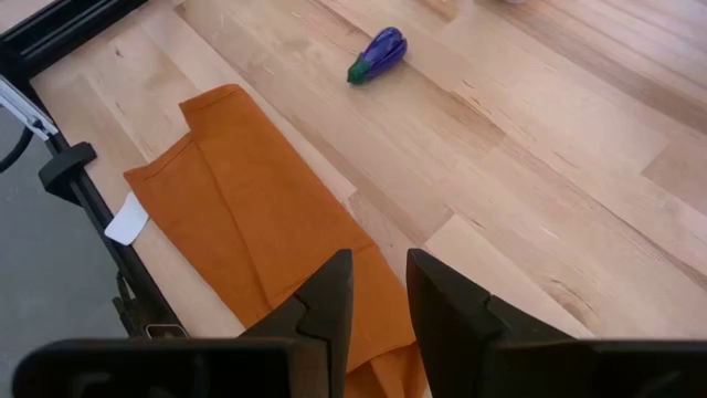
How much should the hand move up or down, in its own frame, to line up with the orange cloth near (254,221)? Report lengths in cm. It's 7.9 cm down in the gripper's frame.
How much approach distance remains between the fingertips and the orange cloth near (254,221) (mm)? Roughly 210 mm ahead of the tips.
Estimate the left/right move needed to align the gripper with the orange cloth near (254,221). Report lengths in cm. Something like 10.2 cm left.
